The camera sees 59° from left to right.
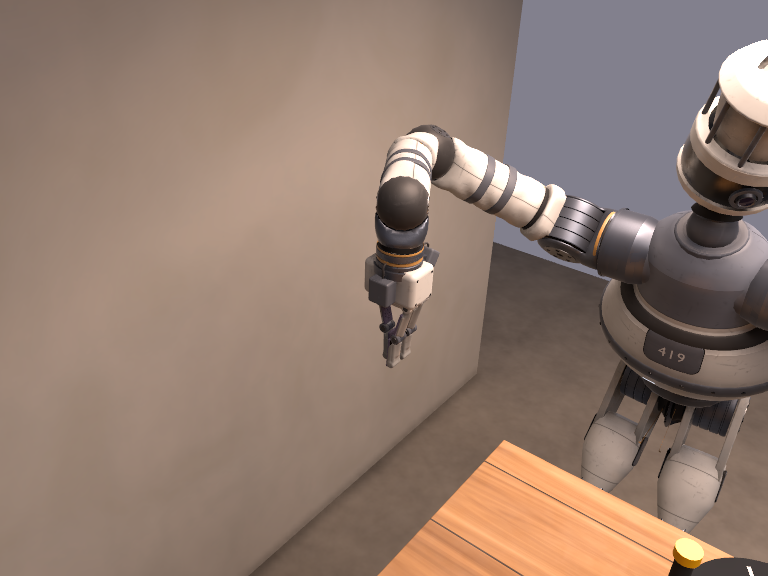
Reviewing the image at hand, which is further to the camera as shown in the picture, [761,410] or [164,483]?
[761,410]

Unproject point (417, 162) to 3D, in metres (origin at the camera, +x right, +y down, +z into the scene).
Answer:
(0.045, -0.169, 0.915)

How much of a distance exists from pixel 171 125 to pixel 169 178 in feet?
0.285

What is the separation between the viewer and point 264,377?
1496 mm

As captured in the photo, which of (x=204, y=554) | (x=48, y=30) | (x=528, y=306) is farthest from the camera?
(x=528, y=306)

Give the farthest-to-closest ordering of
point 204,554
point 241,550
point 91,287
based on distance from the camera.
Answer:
point 241,550, point 204,554, point 91,287

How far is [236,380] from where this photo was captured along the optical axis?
1.425 m

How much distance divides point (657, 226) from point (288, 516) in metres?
1.198

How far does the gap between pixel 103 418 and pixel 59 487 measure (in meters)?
0.132

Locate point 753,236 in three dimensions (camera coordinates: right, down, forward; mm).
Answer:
(543, -76, 996)

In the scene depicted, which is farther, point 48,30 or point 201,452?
point 201,452

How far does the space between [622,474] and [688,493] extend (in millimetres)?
129

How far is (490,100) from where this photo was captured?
6.172ft

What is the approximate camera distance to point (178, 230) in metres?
1.171

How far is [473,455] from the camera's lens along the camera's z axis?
211.1cm

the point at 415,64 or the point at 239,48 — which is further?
the point at 415,64

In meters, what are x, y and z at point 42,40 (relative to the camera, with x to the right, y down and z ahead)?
(-0.448, -0.325, 0.889)

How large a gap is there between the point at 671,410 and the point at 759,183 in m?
0.582

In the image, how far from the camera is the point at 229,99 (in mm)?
1164

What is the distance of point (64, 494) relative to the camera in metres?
1.167

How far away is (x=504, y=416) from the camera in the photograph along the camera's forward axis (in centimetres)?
227.4

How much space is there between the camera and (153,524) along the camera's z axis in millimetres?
1370

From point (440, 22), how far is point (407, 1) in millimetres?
145
